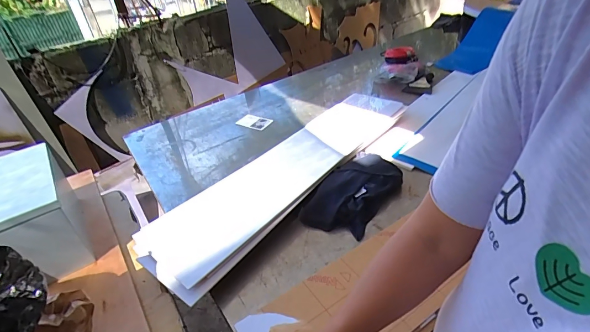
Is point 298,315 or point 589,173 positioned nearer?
point 589,173

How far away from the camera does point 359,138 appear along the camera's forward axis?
1141 mm

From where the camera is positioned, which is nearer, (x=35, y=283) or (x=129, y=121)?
(x=35, y=283)

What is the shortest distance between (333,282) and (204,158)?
27.81 inches

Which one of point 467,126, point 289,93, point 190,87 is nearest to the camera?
point 467,126

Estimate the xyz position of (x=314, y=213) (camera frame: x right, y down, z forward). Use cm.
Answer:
(4.9, 12.2, 84.9)

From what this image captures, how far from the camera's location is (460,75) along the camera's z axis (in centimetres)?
138.7

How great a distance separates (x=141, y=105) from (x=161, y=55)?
37.2cm

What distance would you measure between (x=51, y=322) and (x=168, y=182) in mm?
584

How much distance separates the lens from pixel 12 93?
71.26 inches

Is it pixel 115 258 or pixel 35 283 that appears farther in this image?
pixel 115 258

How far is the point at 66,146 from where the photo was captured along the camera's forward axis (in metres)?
2.02

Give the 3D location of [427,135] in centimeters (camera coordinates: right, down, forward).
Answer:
(43.8, -10.1, 110.2)

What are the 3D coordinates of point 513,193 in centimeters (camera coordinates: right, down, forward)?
(16.5, 2.1, 25.1)

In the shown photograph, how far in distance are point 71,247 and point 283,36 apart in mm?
2140

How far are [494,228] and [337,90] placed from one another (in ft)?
4.25

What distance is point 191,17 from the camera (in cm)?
226.9

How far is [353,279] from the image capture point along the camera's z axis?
69.0cm

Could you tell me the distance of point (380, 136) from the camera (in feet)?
3.71

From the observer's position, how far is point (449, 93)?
129.6cm

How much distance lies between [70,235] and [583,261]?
88.5cm

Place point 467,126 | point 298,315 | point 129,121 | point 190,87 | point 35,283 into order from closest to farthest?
1. point 467,126
2. point 35,283
3. point 298,315
4. point 129,121
5. point 190,87

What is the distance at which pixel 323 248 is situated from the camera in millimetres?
792
